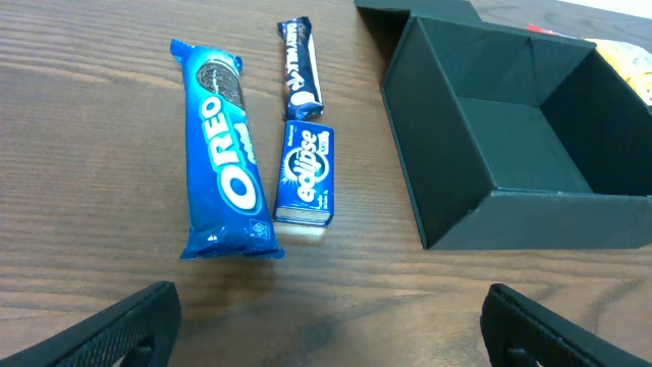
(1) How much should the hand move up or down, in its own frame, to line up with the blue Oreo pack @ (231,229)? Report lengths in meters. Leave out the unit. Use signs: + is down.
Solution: 0.029
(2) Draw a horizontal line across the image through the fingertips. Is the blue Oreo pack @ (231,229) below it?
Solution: no
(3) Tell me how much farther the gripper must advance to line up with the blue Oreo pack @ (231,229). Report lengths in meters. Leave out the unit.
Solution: 0.080
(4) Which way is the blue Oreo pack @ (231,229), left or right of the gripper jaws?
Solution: left
